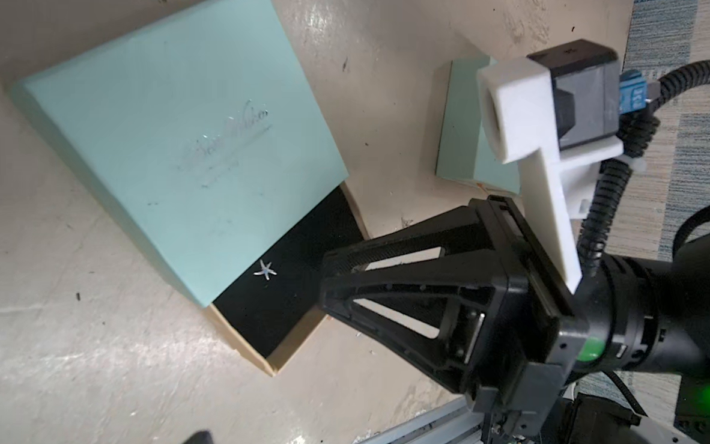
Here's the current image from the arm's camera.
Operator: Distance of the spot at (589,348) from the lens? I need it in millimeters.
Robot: 167 millimeters
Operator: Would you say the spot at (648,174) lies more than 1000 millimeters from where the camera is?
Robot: no
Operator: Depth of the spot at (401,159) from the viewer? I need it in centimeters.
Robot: 28.7 centimeters
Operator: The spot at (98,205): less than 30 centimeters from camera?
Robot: yes
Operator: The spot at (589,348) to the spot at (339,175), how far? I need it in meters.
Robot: 0.138 meters
